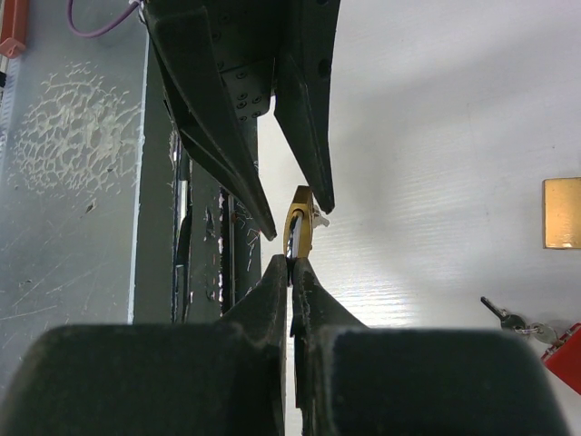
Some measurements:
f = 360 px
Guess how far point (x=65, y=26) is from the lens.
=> 59.6 cm.
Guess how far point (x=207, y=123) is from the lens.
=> 16.0 cm.
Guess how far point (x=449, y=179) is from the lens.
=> 26.9 cm.
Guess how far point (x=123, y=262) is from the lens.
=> 41.2 cm.
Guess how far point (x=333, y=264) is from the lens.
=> 29.8 cm.
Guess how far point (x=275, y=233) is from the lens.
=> 19.8 cm.
